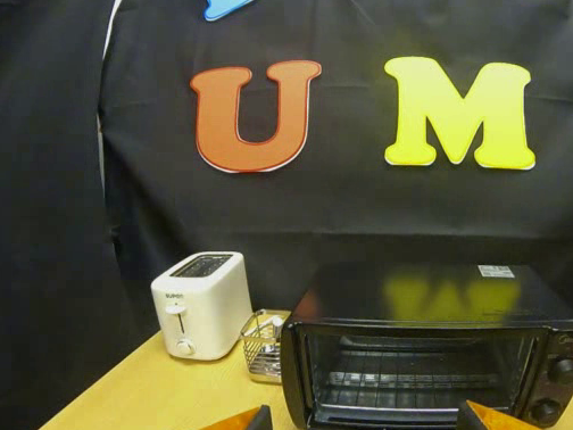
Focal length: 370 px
**Could you estimate how far point [432, 336] is from the camera? (Unit: m) No need to be exact. Leave out the unit.**
0.31

**Depth of point [180, 269] from the viewer? (Unit: m) No need to be exact. Leave out the unit.**
0.65

**Tell me the distance between the camera and the oven located at [431, 349]. (Unit: m) No need to be exact. Leave out the unit. Don't guess: give "unknown" if it isn't shown.**
0.48

**Is point [414, 233] nearer the camera than the table located at [136, 411] is? Don't guess: give "unknown" if it isn't shown.**
nope

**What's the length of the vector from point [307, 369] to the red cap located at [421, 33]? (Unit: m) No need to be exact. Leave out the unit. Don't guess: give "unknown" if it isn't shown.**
unknown

